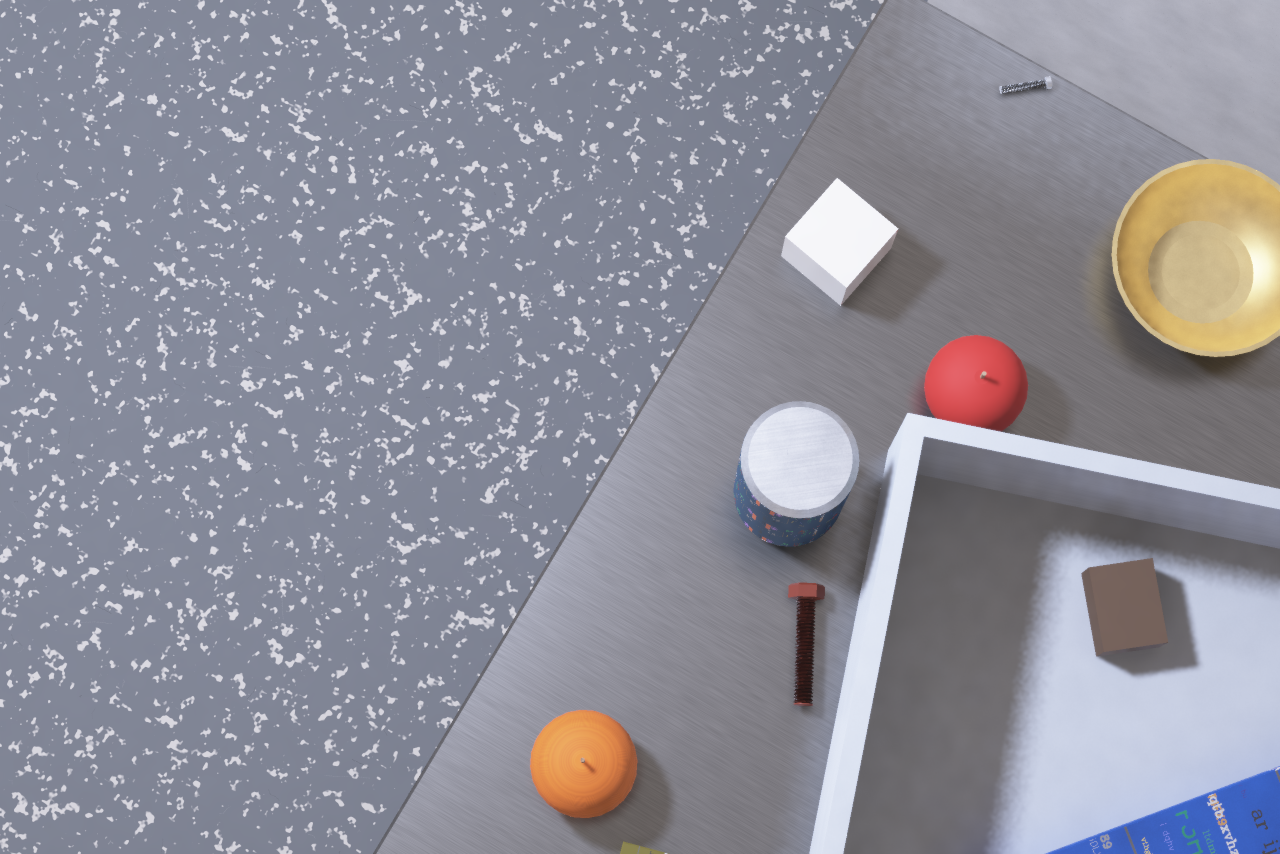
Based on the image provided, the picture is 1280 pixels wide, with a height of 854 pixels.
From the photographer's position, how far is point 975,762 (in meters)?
1.58

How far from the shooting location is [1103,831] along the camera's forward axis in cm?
157.1

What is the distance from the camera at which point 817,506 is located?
1485 millimetres

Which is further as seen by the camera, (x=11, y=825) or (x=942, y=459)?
(x=11, y=825)

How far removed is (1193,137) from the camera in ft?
6.71

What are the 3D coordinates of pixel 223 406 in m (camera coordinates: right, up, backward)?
(-0.358, 0.018, -2.312)

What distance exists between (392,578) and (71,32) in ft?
1.86

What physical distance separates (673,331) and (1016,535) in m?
0.76

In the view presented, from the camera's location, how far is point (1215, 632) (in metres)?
1.59

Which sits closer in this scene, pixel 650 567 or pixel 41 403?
pixel 650 567

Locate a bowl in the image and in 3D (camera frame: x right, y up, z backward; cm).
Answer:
(1202, 257), at (34.2, 10.3, -163.3)

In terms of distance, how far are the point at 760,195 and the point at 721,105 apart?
0.09 metres

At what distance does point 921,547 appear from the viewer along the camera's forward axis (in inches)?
63.04

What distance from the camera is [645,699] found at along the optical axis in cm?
158.8

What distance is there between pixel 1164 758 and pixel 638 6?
102.8 cm

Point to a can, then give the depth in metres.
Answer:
(795, 473), 1.489 metres

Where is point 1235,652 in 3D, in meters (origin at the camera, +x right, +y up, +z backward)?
(0.352, -0.133, -1.590)

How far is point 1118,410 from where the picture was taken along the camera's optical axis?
1.62 metres
